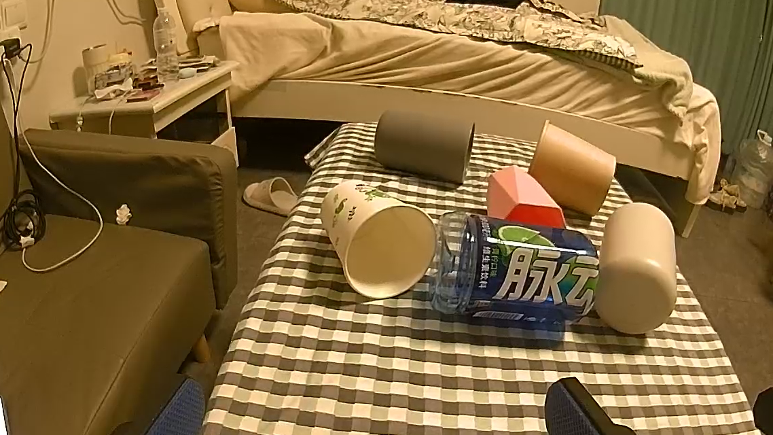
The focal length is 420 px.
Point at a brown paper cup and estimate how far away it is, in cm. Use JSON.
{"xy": [572, 166], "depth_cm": 38.1}
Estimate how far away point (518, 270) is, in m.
0.25
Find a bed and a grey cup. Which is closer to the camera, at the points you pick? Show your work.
Bed: at (457, 54), depth ≈ 117.5 cm
Grey cup: at (423, 146), depth ≈ 42.2 cm
Comparison: 42.2 < 117.5
Answer: grey cup
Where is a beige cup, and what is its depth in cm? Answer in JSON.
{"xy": [637, 268], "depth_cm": 25.2}
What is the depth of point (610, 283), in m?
0.27
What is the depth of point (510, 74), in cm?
118.2
